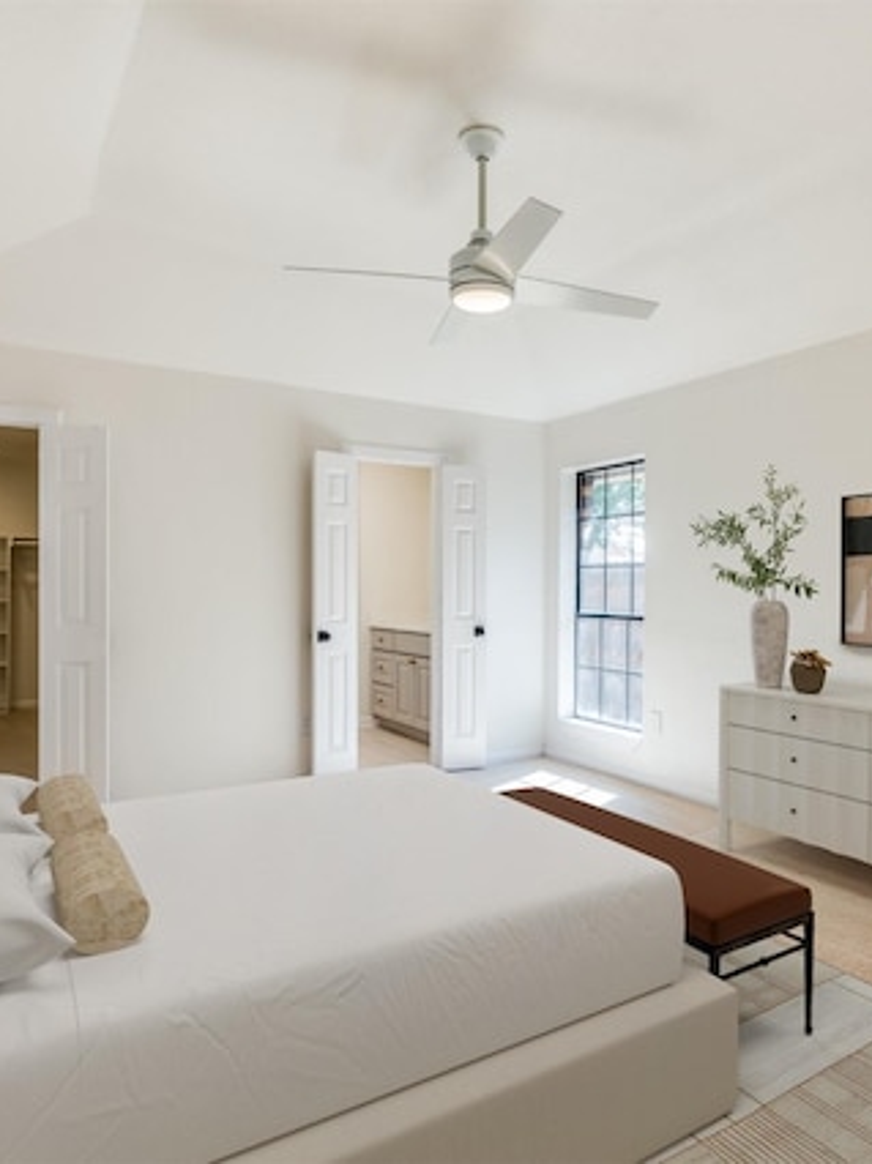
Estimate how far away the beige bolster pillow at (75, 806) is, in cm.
218.5
